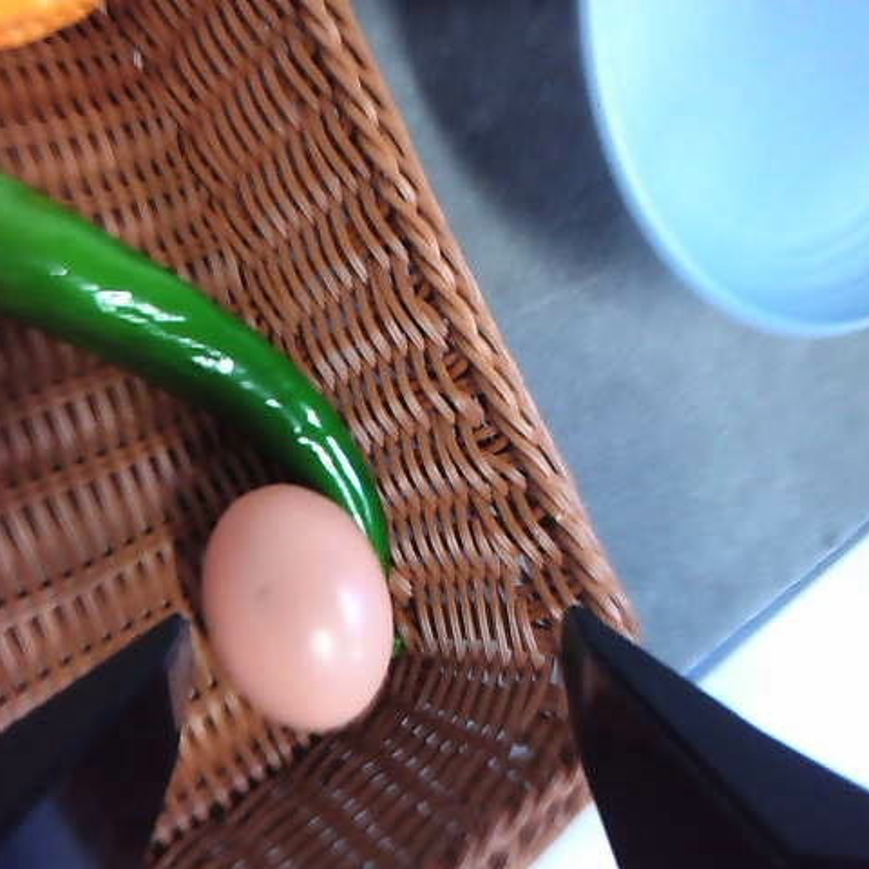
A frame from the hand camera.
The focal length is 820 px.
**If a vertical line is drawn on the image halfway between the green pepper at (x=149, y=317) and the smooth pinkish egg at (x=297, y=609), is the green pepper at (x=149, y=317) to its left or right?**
Left

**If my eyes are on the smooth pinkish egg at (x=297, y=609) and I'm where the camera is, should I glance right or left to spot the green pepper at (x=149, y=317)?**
Left

